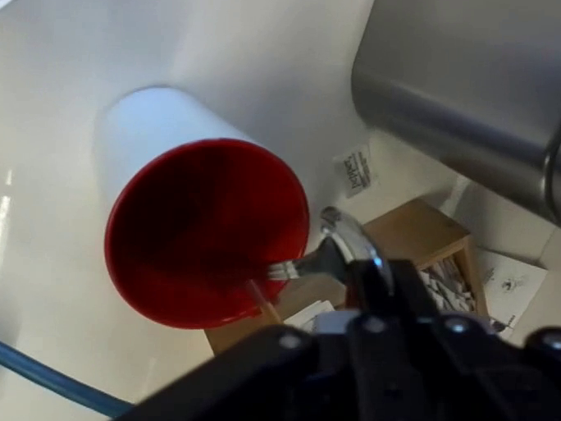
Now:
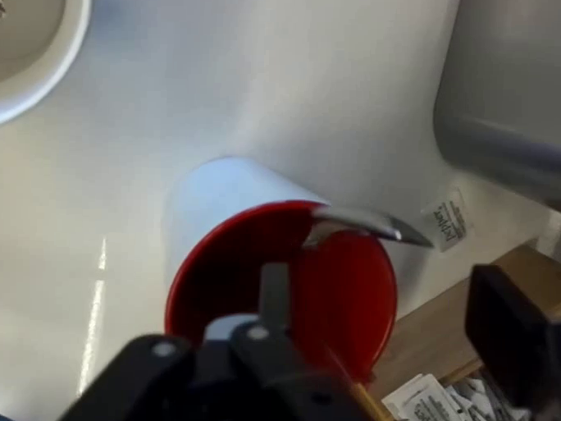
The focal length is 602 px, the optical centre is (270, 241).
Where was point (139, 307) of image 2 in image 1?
[64, 222]
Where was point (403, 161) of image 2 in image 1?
[323, 111]
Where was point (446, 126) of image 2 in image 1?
[363, 83]
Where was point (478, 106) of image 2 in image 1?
[391, 67]
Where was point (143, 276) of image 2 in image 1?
[72, 193]
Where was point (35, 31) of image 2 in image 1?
out of view
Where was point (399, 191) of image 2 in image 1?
[316, 138]
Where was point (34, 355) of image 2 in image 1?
out of view
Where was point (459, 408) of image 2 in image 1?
hidden
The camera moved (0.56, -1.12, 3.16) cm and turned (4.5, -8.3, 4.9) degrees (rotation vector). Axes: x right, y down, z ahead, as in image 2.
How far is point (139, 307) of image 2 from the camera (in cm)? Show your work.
Same point in image 1: (64, 222)
Lens distortion: small
Corrected for the turn = (64, 222) rotated by (-4.5, 8.3, -4.9) degrees = (158, 283)
Shift in y = 283 − 307 = -24 px
Pixels from centre = 283 − 241 = 42 px
Depth = (focal length × move down − pixels from centre × move ahead) / shift = (602 × (-1.12) − 42 × 3.16) / (-24) = (-674.24 − 132.72) / (-24) = -806.96 / (-24) = 33.6 cm
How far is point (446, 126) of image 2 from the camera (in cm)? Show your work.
Same point in image 1: (363, 83)
Lens distortion: small
Corrected for the turn = (363, 83) rotated by (-4.5, 8.3, -4.9) degrees = (440, 117)
Shift in y = 117 − 126 = -9 px, too small to triangulate
Depth ≈ 31.6 cm
